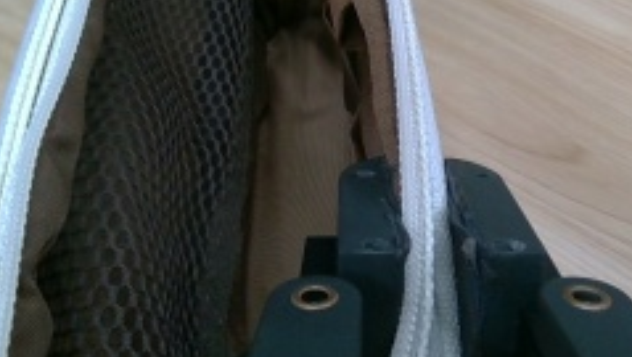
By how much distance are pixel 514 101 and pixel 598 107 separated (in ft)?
0.099

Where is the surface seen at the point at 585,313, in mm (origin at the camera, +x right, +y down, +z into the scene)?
(32, 16, 65)

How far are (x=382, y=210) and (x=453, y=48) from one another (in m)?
0.162

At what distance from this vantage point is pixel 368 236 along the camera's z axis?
0.078 meters

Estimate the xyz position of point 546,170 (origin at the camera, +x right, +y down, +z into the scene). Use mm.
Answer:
(80, -3, 194)

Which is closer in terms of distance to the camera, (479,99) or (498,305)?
(498,305)

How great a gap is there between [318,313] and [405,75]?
45mm

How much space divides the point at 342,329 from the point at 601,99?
178mm

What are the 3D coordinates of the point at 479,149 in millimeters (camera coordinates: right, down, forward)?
(60, -11, 204)

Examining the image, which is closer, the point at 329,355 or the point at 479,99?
the point at 329,355

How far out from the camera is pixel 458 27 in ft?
0.771

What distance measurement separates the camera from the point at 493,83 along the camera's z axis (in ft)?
0.712

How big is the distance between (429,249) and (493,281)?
0.013 metres

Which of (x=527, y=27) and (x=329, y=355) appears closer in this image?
(x=329, y=355)

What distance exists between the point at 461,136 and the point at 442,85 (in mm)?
25

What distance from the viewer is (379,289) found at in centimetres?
7.5

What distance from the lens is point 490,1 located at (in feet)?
0.782

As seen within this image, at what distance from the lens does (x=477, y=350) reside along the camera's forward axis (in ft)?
0.251

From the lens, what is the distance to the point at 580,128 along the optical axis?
0.199 m

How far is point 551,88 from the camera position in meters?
0.210

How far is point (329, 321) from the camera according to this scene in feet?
0.217
